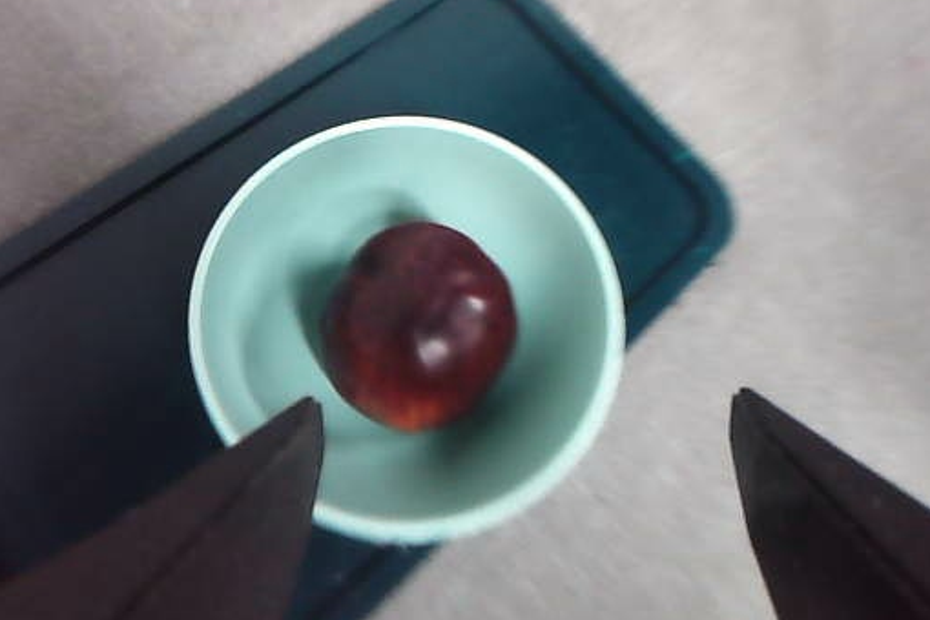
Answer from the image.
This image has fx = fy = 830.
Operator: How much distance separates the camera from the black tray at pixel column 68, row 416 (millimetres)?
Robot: That's 255mm.
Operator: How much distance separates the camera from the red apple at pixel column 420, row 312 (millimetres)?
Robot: That's 236mm.
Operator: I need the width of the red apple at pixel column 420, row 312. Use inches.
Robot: Approximately 2.2in.
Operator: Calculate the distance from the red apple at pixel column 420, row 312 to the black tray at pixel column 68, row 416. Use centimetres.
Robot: My estimate is 11.6cm.
